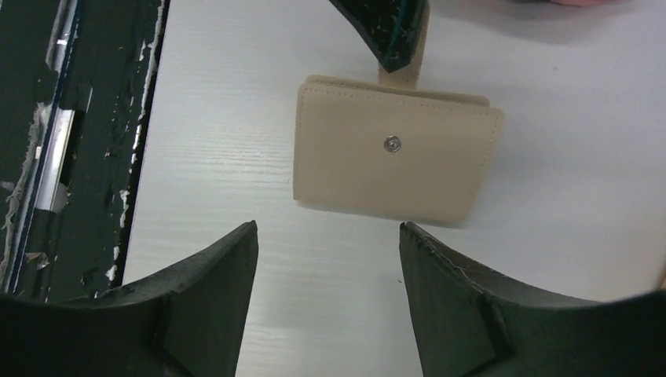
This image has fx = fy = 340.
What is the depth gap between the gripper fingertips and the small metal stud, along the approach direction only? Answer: 5.5 centimeters.
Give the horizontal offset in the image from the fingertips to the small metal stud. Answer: 3.5 centimeters to the right.
